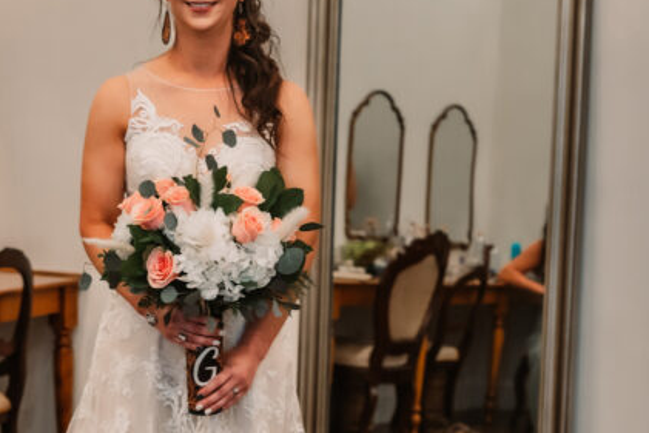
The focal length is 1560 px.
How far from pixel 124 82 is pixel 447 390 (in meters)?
2.18

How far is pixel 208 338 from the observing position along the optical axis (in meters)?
3.33

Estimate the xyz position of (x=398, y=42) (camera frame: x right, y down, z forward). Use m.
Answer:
(0.24, -0.58, 5.35)

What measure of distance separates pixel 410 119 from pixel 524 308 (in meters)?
0.74

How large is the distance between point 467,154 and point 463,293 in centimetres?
46

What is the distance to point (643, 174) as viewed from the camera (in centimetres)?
508

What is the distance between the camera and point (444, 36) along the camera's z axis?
5.26 meters

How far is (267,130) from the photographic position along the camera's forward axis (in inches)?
137

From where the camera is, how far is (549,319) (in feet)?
16.9

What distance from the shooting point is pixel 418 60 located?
209 inches

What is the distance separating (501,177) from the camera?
5187mm

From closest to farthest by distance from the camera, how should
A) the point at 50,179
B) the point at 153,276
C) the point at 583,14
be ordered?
the point at 153,276
the point at 583,14
the point at 50,179

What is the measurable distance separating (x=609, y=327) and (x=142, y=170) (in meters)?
2.22

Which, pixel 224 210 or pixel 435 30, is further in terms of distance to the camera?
pixel 435 30

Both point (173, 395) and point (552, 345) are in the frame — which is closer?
point (173, 395)

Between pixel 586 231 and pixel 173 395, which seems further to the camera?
pixel 586 231

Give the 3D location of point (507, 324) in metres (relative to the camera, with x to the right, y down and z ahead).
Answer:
(0.60, 0.36, 5.20)

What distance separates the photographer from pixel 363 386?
548 centimetres

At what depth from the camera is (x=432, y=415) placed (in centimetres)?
532

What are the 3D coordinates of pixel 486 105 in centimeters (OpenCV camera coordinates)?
(52, -36, 520)

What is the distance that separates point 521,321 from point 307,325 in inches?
31.8

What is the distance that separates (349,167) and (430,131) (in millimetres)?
338

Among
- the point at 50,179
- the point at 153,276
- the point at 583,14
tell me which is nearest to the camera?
the point at 153,276
